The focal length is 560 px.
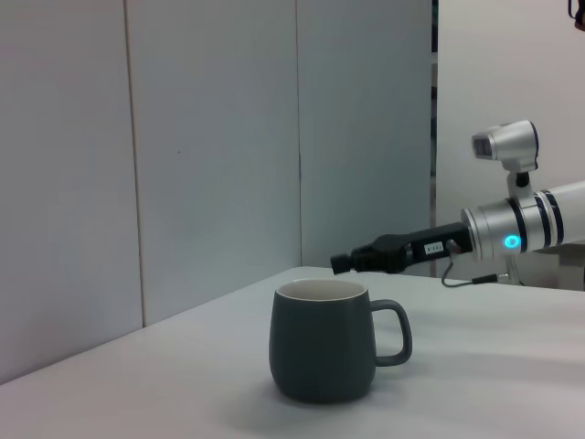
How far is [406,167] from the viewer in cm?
117.7

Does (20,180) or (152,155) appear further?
(152,155)

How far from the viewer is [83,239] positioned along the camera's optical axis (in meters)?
0.58

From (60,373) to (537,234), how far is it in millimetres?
477

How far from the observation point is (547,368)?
1.676ft

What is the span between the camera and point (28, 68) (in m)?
0.52

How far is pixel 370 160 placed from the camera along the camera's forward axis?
1093 millimetres

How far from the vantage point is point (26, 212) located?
52.6 cm

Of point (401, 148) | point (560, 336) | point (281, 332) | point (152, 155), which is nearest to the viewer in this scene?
point (281, 332)

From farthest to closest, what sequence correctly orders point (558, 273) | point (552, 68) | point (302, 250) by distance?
point (558, 273) > point (552, 68) > point (302, 250)

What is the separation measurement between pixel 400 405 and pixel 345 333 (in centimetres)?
7.0

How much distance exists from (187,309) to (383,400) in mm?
343

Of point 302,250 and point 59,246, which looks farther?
point 302,250

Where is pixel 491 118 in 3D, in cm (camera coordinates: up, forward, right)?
(27.4, 148.4, 54.1)

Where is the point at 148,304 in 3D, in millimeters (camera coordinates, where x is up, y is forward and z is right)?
(-98, 666, -164)

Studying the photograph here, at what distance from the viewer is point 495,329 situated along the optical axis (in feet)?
2.04

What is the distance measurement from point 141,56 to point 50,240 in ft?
0.75

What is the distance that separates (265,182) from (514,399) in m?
0.50

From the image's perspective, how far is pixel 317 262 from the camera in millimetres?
1002

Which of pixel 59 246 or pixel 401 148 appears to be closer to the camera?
pixel 59 246

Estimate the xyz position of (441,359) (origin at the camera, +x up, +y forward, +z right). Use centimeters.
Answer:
(-13.2, 53.7, 14.8)

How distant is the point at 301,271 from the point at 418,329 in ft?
1.09

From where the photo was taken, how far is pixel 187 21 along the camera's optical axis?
27.19 inches
